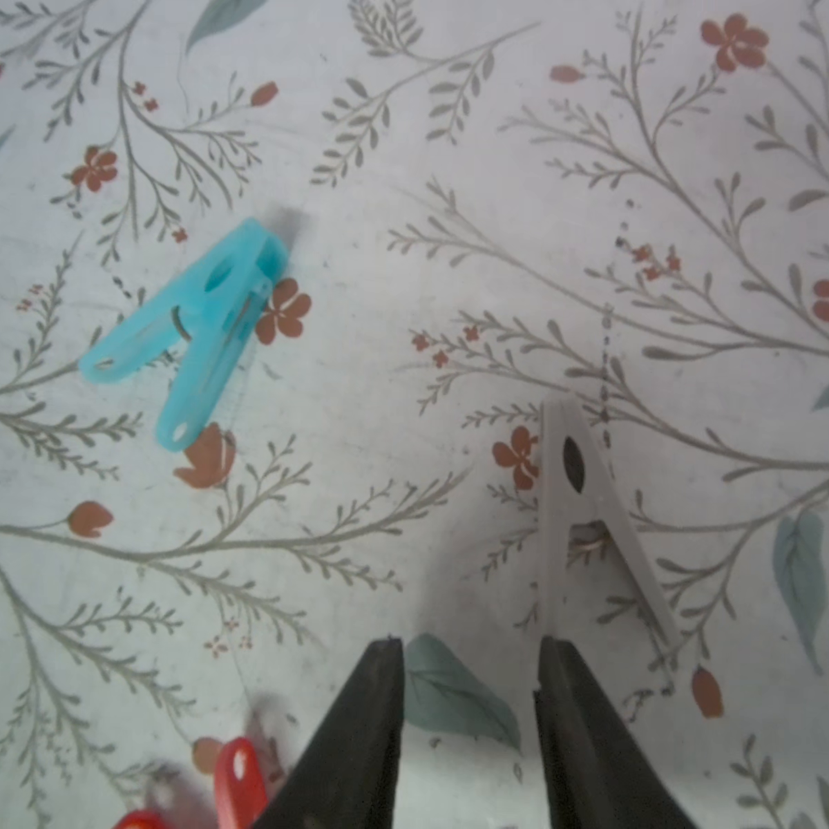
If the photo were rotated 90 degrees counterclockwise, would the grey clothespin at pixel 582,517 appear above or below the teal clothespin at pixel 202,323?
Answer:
Above
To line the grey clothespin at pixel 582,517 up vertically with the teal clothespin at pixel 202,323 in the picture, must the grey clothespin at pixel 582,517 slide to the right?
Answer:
No
